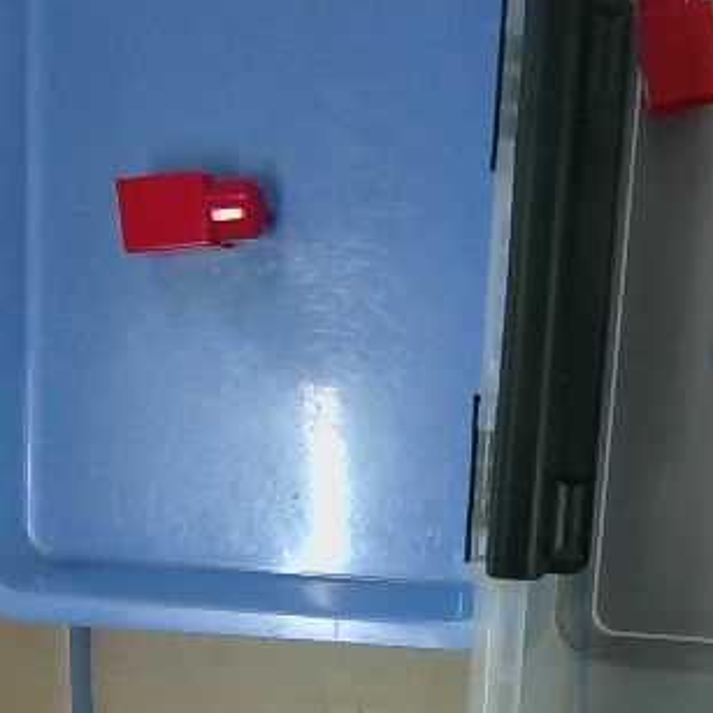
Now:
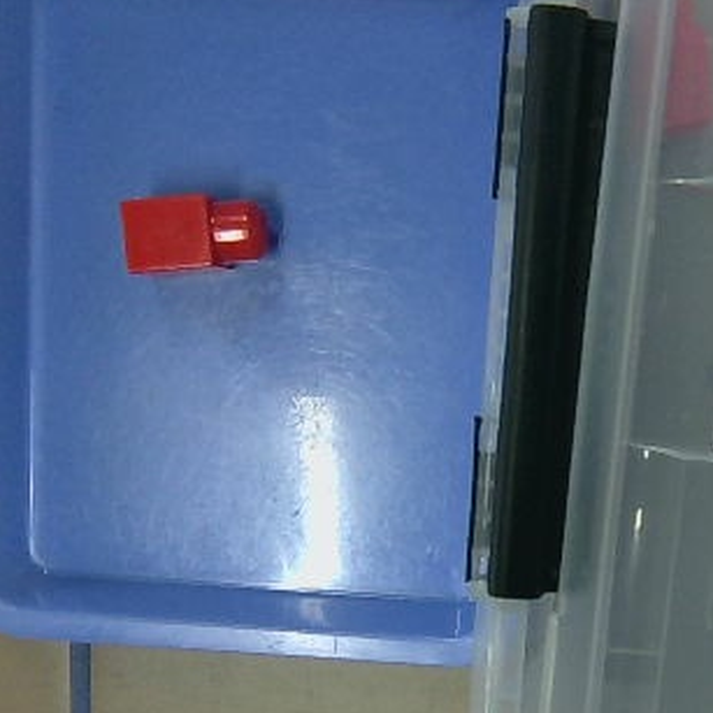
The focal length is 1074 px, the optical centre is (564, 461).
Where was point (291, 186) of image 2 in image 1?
[289, 164]
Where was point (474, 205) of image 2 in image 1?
[473, 180]
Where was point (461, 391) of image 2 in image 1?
[461, 371]
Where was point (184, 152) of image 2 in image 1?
[180, 129]
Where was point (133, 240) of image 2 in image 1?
[129, 219]
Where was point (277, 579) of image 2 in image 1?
[279, 562]
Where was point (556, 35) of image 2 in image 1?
[554, 2]
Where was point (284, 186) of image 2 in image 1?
[282, 164]
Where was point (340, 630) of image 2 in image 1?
[341, 614]
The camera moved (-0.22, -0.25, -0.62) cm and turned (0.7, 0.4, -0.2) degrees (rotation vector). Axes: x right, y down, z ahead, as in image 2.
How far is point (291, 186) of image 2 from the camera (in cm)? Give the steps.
Same point in image 1: (289, 164)
Lens distortion: small
Corrected for the turn = (289, 164) rotated by (-0.7, -0.4, 0.2) degrees = (283, 177)
Parallax in y = 177 - 186 = -9 px, too small to triangulate
Depth ≈ 49.0 cm
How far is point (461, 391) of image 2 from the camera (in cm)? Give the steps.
Same point in image 1: (461, 371)
Lens distortion: small
Corrected for the turn = (461, 371) rotated by (-0.7, -0.4, 0.2) degrees = (454, 384)
Parallax in x = 454 - 461 = -7 px, too small to triangulate
Depth ≈ 50.3 cm
